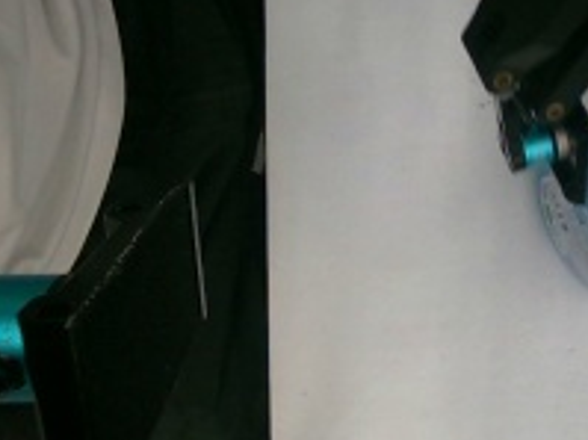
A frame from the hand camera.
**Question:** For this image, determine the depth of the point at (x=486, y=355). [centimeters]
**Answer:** Depth: 35.6 centimeters.

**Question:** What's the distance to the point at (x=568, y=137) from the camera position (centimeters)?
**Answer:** 18.4 centimeters or so.

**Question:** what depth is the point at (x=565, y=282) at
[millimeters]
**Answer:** I'd say 345 millimeters.

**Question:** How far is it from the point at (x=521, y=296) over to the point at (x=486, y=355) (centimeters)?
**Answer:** Roughly 3.9 centimeters.

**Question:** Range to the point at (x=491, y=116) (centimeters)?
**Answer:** 34.6 centimeters.

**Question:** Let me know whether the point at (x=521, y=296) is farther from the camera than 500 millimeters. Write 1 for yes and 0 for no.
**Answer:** 0

